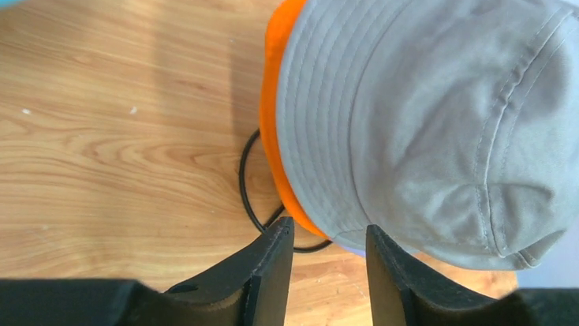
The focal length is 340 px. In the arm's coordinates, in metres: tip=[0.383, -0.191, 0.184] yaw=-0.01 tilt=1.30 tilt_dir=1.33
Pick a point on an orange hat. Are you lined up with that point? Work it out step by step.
Orange hat: at (284, 18)
Where the gripper would land if it went straight down: (191, 261)
Error right in the image ≈ -0.009 m, after correcting for the viewing angle (in raw pixels, the point is right of the landing spot)
Error up in the image ≈ 0.143 m
Image right, in the arm's axes = (cos(yaw), sin(yaw)) = (cos(-0.01), sin(-0.01)) = (1.000, -0.010)
Image up, in the arm's axes = (-sin(yaw), cos(yaw)) = (0.010, 1.000)
Move = error right × image right + error up × image up = -0.009 × (1.000, -0.010) + 0.143 × (0.010, 1.000) = (-0.008, 0.143) m
Goal = tip + move = (0.383, -0.191) + (-0.008, 0.143) = (0.375, -0.048) m
Distance to move = √((-0.008)² + 0.143²) = 0.143 m
Lined up (within 0.02 m)? 0.143 ≥ 0.02, so no
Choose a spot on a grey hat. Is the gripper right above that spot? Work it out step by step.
Grey hat: at (451, 106)
Where the gripper would land if it went straight down: (191, 261)
Error right in the image ≈ 0.040 m
Error up in the image ≈ 0.060 m
Image right, in the arm's axes = (cos(yaw), sin(yaw)) = (cos(-0.01), sin(-0.01)) = (1.000, -0.010)
Image up, in the arm's axes = (-sin(yaw), cos(yaw)) = (0.010, 1.000)
Move = error right × image right + error up × image up = 0.040 × (1.000, -0.010) + 0.060 × (0.010, 1.000) = (0.041, 0.060) m
Goal = tip + move = (0.383, -0.191) + (0.041, 0.060) = (0.424, -0.131) m
Distance to move = √(0.041² + 0.060²) = 0.073 m
Lined up (within 0.02 m)? 0.073 ≥ 0.02, so no
